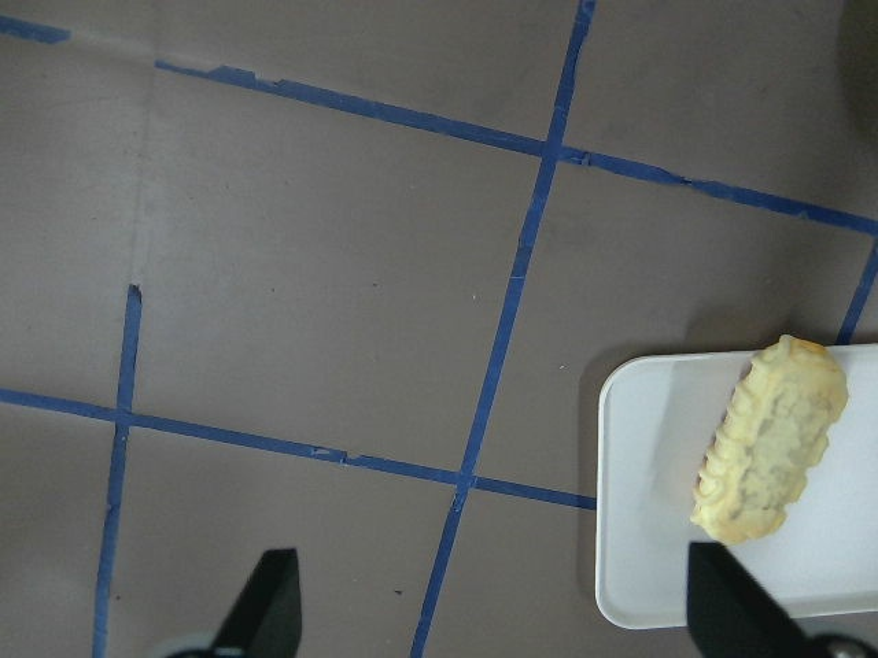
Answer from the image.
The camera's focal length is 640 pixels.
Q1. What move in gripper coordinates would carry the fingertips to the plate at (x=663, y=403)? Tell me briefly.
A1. It's 144 millimeters right, 28 millimeters down and 292 millimeters forward.

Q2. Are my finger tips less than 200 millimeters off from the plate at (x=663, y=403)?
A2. No.

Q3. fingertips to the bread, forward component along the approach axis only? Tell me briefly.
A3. 254 millimeters ahead.

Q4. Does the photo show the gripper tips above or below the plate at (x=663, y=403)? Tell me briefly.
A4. The gripper tips appear below the plate at (x=663, y=403) in the photo.

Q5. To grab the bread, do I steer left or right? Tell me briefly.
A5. Should be right.

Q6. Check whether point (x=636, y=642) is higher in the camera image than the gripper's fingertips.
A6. No.

